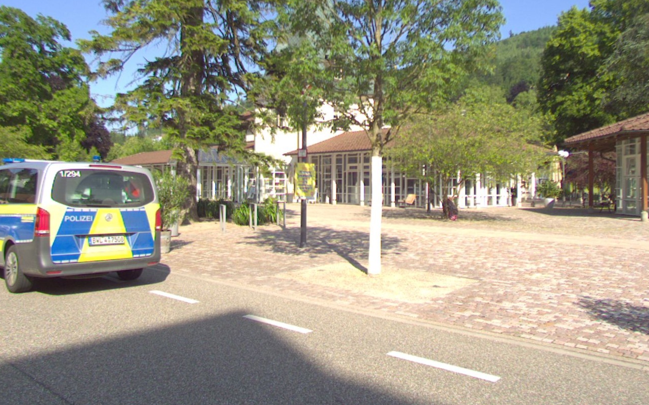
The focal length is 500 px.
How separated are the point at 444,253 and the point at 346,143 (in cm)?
2203

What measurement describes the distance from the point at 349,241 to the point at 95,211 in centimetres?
781

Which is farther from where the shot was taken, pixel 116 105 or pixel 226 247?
pixel 116 105

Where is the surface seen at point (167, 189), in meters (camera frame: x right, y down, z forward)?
(-2.23, -0.18, 7.15)

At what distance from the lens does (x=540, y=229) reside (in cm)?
1651

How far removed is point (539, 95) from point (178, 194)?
5595 centimetres

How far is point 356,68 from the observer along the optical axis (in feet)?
27.4

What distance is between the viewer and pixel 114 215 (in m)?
6.37

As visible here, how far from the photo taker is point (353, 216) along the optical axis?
2240 cm

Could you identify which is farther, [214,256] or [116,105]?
[116,105]

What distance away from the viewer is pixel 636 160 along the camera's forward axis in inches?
830

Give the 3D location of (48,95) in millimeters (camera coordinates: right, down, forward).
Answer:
(-30105, -11346, 54542)

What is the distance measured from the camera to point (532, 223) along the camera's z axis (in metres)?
19.5

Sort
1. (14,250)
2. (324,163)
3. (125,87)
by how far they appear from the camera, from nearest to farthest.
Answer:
(14,250) < (125,87) < (324,163)

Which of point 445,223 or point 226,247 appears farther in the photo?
point 445,223

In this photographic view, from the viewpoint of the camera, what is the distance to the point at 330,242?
13200mm

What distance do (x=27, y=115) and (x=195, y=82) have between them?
39.1m

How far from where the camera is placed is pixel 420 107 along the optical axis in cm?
798

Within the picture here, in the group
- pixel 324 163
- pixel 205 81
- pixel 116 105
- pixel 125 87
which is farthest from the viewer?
pixel 324 163

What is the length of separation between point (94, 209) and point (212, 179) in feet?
122

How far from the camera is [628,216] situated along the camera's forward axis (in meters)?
21.1

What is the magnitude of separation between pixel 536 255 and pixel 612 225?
981cm

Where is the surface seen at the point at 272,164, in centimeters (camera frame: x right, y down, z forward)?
(-173, -123, 1660)
